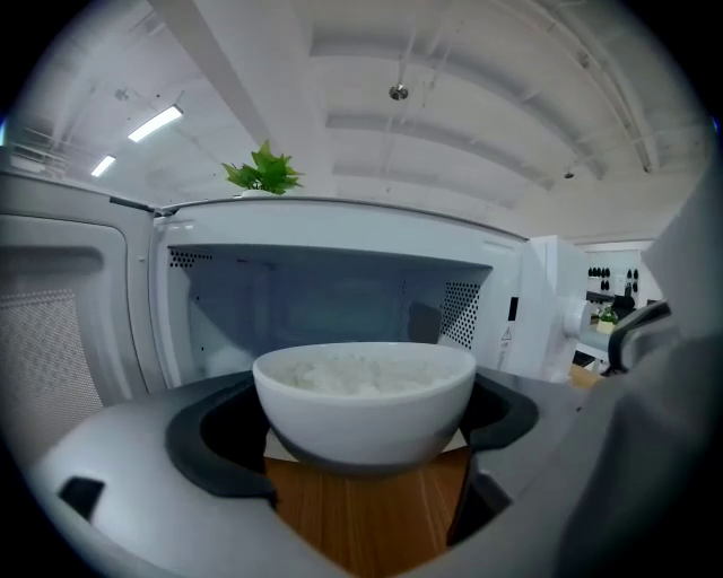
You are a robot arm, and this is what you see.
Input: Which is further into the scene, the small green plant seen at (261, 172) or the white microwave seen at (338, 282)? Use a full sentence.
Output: Looking at the small green plant seen at (261, 172) and the white microwave seen at (338, 282), the one further back is the white microwave.
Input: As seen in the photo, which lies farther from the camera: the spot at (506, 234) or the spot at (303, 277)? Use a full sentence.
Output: Of the pair the spot at (506, 234) and the spot at (303, 277), the one farther out is the spot at (303, 277).
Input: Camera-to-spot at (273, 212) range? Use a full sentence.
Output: The distance between the lens and the spot at (273, 212) is 10.2 centimeters.
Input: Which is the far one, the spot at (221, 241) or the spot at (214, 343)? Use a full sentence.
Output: Seen from the camera, of the spot at (221, 241) and the spot at (214, 343) the further one is the spot at (214, 343).
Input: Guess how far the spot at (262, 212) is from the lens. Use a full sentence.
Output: The range from the camera to the spot at (262, 212) is 10.1 centimeters.
